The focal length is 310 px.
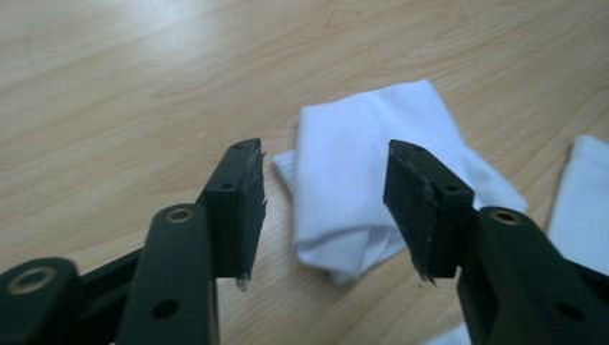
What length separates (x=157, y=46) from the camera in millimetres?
192

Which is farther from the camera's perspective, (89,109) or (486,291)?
(89,109)

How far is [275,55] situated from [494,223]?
16.8 cm

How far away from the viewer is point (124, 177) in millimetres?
155

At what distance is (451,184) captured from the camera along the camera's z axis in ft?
0.255

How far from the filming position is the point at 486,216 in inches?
2.85

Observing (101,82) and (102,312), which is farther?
(101,82)

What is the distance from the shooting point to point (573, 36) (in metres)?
0.246

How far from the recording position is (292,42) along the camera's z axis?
0.679 ft

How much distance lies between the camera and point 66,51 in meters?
0.182

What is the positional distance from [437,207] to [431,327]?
0.093 meters

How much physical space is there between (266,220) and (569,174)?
0.175m

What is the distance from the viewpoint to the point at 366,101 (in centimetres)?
17.0

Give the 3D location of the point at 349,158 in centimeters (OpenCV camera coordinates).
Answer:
(2.1, -0.6, 14.4)

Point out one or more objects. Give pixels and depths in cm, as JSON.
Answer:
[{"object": "folded white sock", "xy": [374, 187], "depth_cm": 13.7}]

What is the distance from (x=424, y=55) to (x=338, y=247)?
16.3 centimetres

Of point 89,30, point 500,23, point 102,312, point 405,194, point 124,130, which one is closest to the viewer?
point 102,312

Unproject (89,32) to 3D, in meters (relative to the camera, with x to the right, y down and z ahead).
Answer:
(-0.132, -0.086, 0.190)
